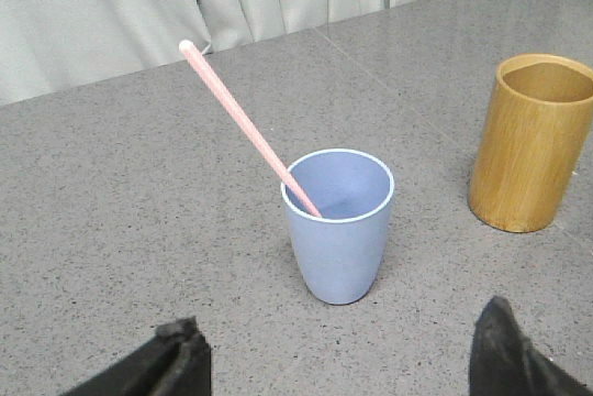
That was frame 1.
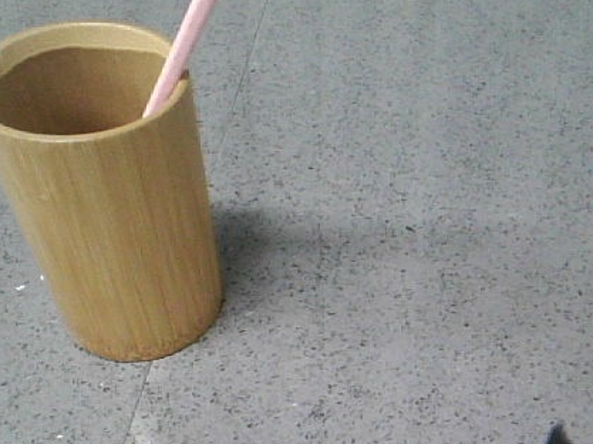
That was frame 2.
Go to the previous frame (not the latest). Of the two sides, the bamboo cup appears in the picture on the right.
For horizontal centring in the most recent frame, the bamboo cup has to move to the right.
